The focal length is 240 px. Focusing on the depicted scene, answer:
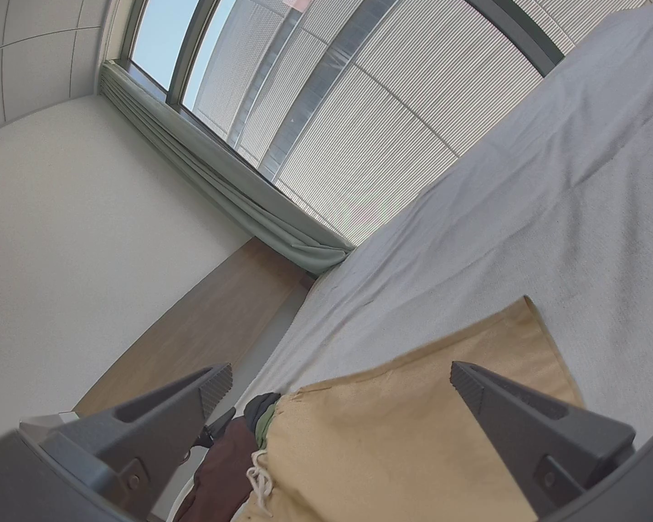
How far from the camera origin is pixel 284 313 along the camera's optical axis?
126.5 cm

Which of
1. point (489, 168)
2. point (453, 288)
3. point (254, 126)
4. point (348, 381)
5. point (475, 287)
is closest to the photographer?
point (475, 287)

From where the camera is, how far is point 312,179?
1.222 meters

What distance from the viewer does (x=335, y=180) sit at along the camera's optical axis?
1180 mm

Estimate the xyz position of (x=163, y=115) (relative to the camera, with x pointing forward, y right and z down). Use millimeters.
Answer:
(1156, -1040, -888)

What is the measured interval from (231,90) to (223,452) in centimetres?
160.8

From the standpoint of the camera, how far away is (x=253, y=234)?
1419mm

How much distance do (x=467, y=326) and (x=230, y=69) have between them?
1.593 meters

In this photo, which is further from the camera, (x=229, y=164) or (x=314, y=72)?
(x=229, y=164)

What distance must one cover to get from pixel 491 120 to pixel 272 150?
1112 millimetres

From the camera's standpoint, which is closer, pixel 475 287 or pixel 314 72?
pixel 475 287

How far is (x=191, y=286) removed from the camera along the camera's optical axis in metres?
1.093

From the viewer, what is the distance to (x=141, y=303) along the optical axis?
0.915 m

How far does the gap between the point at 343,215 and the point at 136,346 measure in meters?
1.161

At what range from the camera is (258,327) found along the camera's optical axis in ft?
3.733

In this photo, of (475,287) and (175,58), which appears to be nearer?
(475,287)

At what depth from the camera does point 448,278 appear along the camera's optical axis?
0.354 meters

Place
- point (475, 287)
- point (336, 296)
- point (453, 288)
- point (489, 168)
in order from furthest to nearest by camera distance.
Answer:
point (336, 296) → point (489, 168) → point (453, 288) → point (475, 287)

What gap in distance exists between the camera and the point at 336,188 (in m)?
1.201

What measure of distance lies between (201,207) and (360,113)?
3.558ft

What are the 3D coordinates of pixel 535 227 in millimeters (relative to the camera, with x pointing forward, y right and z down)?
(241, 273, -40)

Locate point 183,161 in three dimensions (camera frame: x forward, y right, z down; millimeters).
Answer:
(1281, -901, -609)

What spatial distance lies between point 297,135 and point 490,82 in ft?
3.118
